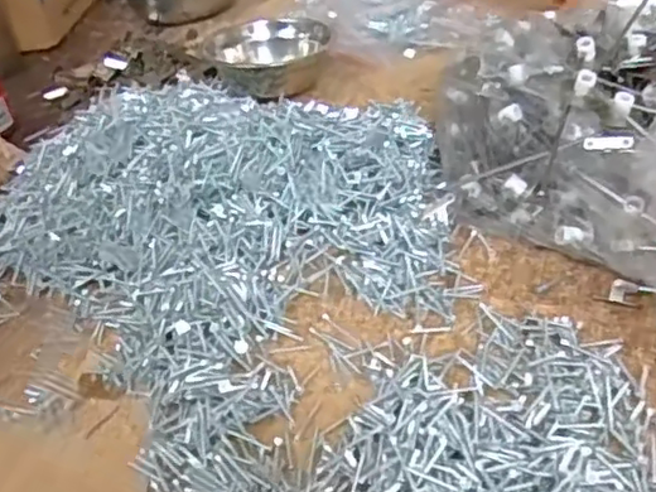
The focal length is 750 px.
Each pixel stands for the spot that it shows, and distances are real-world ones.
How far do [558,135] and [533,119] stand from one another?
4.1cm

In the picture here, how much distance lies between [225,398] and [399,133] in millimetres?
313

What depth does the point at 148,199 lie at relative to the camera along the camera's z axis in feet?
2.111

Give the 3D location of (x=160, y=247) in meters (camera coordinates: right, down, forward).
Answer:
(-0.139, 0.002, 0.616)

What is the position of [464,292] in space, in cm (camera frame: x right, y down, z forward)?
(10.3, 3.5, 56.6)

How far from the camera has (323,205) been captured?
0.656m

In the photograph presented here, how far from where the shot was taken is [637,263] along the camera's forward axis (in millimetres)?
551

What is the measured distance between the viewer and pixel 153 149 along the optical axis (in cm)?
68.3

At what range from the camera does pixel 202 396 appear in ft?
1.588

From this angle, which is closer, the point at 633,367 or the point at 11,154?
the point at 633,367

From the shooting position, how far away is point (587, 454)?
43.0 centimetres

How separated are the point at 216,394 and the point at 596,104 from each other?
0.388 metres

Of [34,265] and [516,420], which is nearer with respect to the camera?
[516,420]

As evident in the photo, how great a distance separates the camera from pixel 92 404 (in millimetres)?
529

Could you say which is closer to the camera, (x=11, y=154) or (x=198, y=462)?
(x=198, y=462)

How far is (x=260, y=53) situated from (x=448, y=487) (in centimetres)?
62.5

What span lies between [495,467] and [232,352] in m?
0.198

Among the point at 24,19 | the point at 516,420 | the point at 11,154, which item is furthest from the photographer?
the point at 24,19

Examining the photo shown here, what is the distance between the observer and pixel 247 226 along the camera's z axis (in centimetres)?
63.6

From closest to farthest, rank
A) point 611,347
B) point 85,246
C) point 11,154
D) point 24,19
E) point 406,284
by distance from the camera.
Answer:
point 611,347 < point 406,284 < point 85,246 < point 11,154 < point 24,19

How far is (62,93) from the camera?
97.4 centimetres

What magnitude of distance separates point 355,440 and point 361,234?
0.679 ft

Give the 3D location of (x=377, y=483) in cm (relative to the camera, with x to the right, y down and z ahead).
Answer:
(2.8, 13.4, 42.6)
